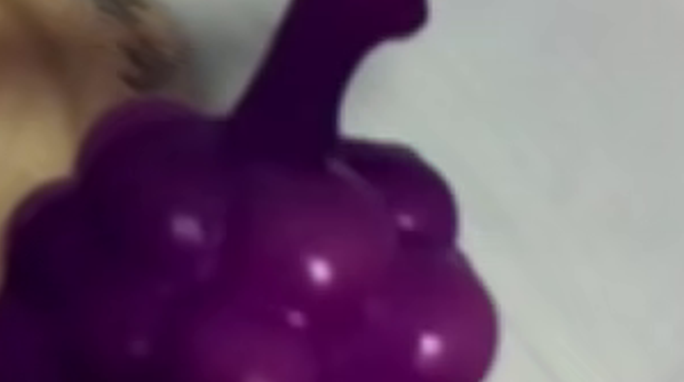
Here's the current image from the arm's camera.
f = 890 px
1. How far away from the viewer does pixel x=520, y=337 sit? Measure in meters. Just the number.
0.409
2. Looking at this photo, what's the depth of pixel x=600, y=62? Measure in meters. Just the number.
0.435
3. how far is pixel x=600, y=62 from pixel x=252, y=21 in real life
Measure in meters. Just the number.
0.175
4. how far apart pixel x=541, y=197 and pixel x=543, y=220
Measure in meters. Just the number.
0.011
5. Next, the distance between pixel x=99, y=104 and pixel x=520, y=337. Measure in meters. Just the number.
0.218
